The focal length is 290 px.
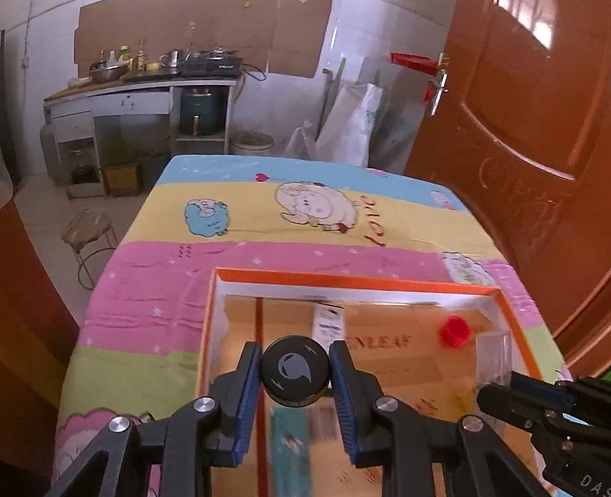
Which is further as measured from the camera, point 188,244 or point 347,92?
point 347,92

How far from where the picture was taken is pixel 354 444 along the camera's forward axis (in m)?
0.064

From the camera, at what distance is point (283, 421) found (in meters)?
0.150

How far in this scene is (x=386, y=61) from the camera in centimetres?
172.8

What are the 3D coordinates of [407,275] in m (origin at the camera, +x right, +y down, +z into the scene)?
(0.113, 0.029, 0.305)

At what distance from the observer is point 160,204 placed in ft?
1.064

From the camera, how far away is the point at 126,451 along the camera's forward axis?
0.050 meters

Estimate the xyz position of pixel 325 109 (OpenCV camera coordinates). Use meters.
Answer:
(0.143, -0.979, 1.844)

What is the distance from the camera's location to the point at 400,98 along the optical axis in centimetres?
147.6

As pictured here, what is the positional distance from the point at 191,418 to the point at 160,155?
184.5cm

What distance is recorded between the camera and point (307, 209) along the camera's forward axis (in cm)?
36.1

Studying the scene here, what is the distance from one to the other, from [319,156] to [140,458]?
1.637 m

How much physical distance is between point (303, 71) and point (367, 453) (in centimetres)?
211.4

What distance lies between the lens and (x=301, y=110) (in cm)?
187.4

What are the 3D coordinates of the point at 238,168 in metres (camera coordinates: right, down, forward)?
(-0.103, -0.126, 0.424)

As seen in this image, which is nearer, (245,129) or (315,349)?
(315,349)

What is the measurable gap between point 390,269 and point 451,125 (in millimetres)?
776

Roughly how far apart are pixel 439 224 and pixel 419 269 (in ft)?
0.464

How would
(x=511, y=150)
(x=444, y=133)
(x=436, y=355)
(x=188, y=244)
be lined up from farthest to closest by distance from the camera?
(x=444, y=133)
(x=511, y=150)
(x=188, y=244)
(x=436, y=355)

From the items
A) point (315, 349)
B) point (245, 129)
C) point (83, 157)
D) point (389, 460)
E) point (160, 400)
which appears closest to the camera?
point (389, 460)

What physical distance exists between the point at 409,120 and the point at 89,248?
6.006 feet

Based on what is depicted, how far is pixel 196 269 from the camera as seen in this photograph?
254 millimetres

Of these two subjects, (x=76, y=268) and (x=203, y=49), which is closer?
(x=76, y=268)
